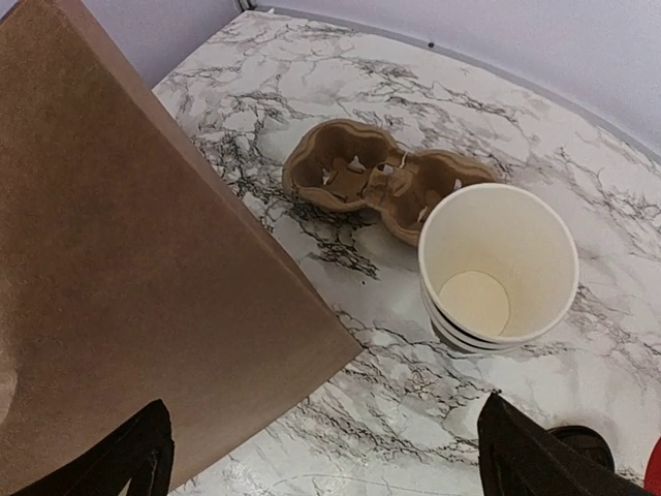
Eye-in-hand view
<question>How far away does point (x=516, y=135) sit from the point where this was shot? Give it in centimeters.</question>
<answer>35.5cm</answer>
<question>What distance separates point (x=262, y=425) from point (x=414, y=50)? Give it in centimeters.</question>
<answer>50.4cm</answer>
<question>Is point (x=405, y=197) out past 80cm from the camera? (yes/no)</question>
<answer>no</answer>
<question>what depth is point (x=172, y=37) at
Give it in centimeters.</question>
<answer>59.4cm</answer>
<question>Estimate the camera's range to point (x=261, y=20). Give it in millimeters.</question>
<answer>587mm</answer>
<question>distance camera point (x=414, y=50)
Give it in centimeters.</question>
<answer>45.0cm</answer>
